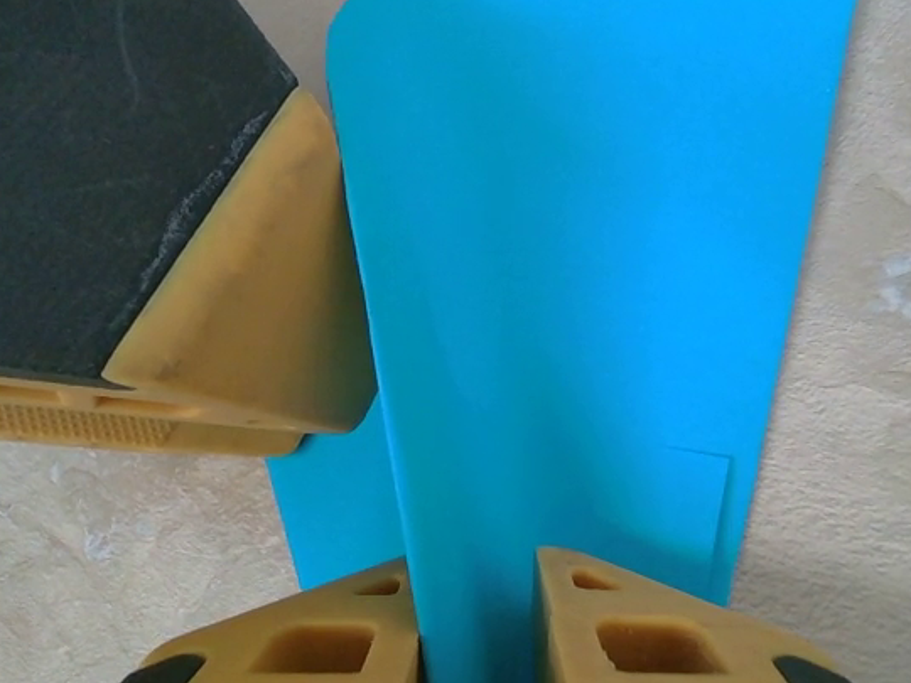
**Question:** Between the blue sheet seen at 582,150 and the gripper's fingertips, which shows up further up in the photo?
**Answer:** the blue sheet seen at 582,150

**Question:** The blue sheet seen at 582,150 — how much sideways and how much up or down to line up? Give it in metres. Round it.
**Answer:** right by 0.02, up by 0.05

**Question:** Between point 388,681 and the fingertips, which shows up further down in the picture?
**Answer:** point 388,681

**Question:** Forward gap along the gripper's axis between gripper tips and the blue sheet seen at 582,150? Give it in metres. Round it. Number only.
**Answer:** 0.06

